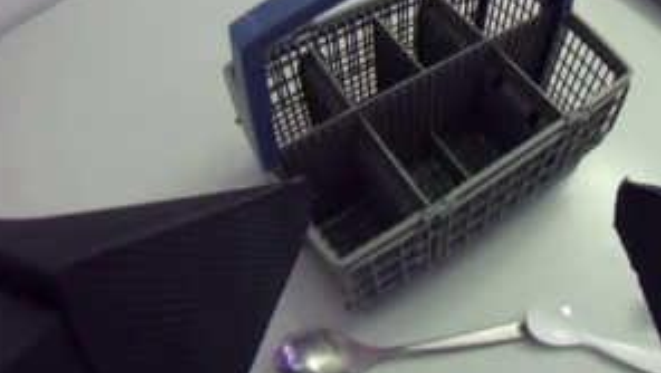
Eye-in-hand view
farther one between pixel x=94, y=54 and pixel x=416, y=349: Pixel x=94, y=54.
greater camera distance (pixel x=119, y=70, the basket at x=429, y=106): Pixel x=119, y=70.
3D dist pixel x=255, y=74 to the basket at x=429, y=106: 5.6 in.
